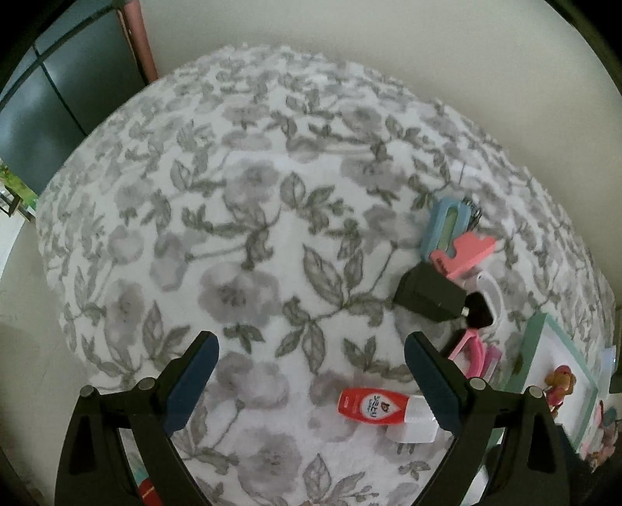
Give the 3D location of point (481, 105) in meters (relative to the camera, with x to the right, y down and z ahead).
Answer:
(0.327, -0.309, 0.285)

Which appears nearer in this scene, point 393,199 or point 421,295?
point 421,295

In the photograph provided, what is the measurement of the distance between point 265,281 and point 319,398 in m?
0.11

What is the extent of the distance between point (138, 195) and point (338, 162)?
0.823 ft

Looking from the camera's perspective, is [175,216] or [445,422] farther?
[175,216]

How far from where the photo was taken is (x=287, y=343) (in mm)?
188

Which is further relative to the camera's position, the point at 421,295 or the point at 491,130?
the point at 491,130

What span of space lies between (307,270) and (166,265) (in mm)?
141

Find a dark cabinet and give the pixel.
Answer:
(58,90)

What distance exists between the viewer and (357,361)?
0.18 metres

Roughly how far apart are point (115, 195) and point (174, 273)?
0.582ft

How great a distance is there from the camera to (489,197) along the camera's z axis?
240mm

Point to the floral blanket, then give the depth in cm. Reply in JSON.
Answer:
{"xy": [241, 218], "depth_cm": 22.5}

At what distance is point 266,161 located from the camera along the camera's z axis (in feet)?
0.82

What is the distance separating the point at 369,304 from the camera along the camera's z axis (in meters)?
0.20

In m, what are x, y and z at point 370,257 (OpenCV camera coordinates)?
(0.056, -0.009, 0.214)

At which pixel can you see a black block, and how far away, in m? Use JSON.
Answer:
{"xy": [428, 294], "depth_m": 0.163}

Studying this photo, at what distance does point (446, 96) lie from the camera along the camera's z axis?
0.32m

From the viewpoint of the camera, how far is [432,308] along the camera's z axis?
0.567 ft

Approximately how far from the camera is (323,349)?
0.19m

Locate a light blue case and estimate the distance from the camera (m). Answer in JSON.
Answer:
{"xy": [447, 222], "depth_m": 0.198}
